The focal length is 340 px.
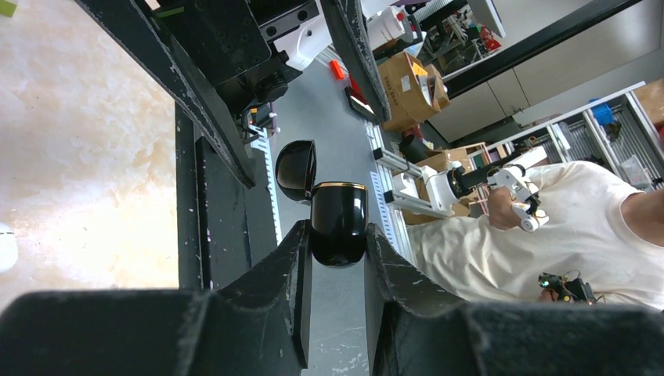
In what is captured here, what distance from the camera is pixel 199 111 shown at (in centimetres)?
14.4

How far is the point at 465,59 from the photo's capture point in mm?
5109

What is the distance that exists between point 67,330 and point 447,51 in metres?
6.005

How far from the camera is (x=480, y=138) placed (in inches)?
173.09

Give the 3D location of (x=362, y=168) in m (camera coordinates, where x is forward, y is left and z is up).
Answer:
(0.837, -0.063, 0.049)

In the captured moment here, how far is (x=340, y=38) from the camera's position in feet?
0.506

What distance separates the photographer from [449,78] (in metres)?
4.312

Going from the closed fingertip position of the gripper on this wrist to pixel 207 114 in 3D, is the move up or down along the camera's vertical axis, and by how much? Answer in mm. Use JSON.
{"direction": "up", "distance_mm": 51}

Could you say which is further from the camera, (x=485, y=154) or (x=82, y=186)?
(x=485, y=154)

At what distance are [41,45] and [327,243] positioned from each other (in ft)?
1.381

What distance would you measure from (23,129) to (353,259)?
365 millimetres

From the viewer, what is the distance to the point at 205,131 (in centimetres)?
14.7

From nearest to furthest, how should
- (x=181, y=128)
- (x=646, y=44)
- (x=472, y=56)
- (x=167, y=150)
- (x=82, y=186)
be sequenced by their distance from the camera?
1. (x=82, y=186)
2. (x=167, y=150)
3. (x=181, y=128)
4. (x=646, y=44)
5. (x=472, y=56)

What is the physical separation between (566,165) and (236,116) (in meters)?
0.998

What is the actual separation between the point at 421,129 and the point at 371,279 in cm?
425.6

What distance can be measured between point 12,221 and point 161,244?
0.127 metres

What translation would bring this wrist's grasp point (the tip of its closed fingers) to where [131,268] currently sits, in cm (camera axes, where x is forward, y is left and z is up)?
(19.5, 21.2, -6.3)

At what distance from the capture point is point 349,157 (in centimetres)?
80.1

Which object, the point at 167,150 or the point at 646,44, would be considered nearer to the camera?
the point at 167,150

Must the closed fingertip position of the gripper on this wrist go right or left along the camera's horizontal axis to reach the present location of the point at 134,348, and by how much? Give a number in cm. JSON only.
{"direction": "left", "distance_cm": 1.9}

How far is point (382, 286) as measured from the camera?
8.2 centimetres

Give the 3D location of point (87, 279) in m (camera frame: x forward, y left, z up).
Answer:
(0.312, 0.233, -0.085)

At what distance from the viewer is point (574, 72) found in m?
3.783

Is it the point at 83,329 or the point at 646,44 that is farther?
the point at 646,44

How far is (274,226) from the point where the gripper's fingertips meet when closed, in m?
0.388

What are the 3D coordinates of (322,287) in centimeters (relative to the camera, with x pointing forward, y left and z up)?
(55.9, 2.5, -16.5)

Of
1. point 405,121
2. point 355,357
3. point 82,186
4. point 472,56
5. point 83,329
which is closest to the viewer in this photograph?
point 83,329
